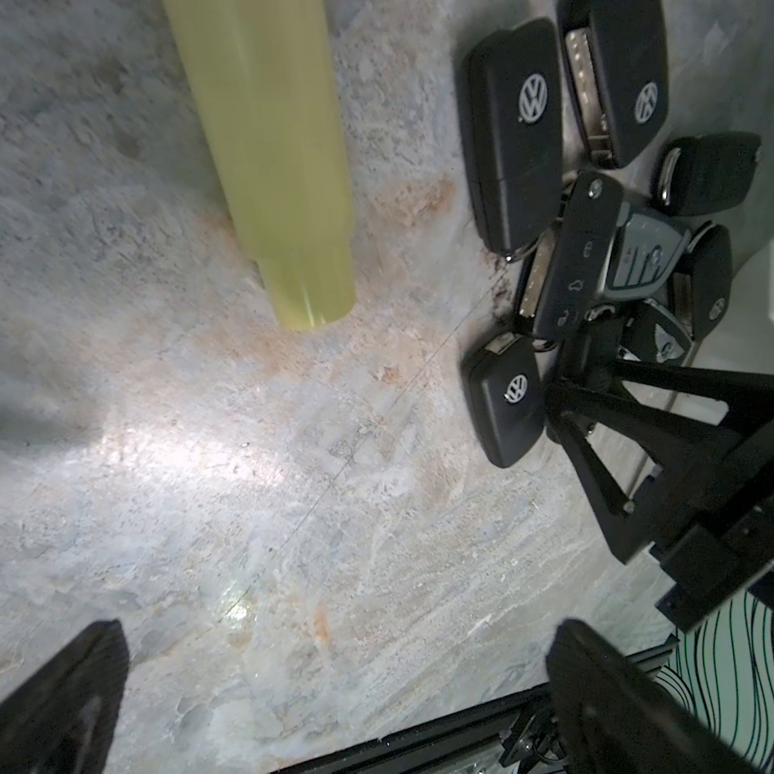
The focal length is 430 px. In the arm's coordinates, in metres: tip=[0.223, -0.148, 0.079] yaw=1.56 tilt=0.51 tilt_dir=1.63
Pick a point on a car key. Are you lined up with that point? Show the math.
Car key: at (709, 165)
Where the gripper would land: (233, 468)
Error right in the image ≈ 0.228 m
Error up in the image ≈ 0.091 m
Image right, in the arm's axes = (cos(yaw), sin(yaw)) = (cos(1.56), sin(1.56)) = (0.011, 1.000)
Image up, in the arm's axes = (-sin(yaw), cos(yaw)) = (-1.000, 0.011)
Move = error right * image right + error up * image up = 0.228 * (0.011, 1.000) + 0.091 * (-1.000, 0.011) = (-0.088, 0.229) m
Goal = tip + move = (0.223, -0.148) + (-0.088, 0.229) = (0.135, 0.081) m
Distance to move = sqrt((-0.088)^2 + 0.229^2) = 0.245 m
Lined up (within 0.02 m)? 0.245 >= 0.02, so no
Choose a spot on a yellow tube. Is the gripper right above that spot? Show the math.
Yellow tube: at (253, 46)
Where the gripper would land: (233, 468)
Error right in the image ≈ 0.005 m
Error up in the image ≈ 0.108 m
Image right, in the arm's axes = (cos(yaw), sin(yaw)) = (cos(1.56), sin(1.56)) = (0.011, 1.000)
Image up, in the arm's axes = (-sin(yaw), cos(yaw)) = (-1.000, 0.011)
Move = error right * image right + error up * image up = 0.005 * (0.011, 1.000) + 0.108 * (-1.000, 0.011) = (-0.108, 0.006) m
Goal = tip + move = (0.223, -0.148) + (-0.108, 0.006) = (0.115, -0.142) m
Distance to move = sqrt((-0.108)^2 + 0.006^2) = 0.108 m
Lined up (within 0.02 m)? 0.108 >= 0.02, so no
